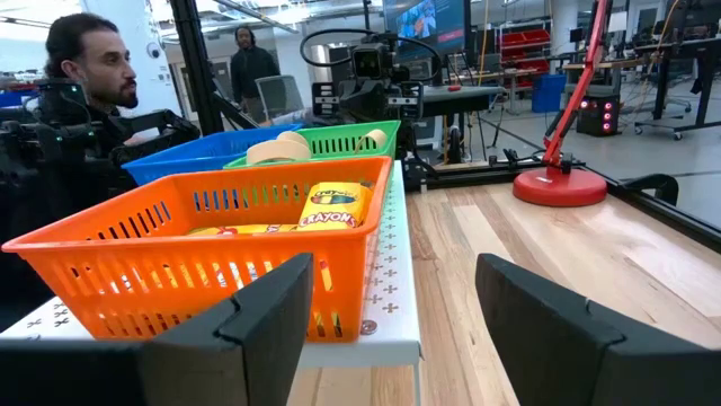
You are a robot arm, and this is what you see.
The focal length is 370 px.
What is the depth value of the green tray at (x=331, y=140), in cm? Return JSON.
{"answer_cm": 36.6}
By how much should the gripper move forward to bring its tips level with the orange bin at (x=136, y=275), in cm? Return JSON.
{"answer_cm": 3.4}
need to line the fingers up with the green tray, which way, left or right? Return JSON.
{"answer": "left"}
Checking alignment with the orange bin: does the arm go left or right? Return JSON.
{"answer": "left"}
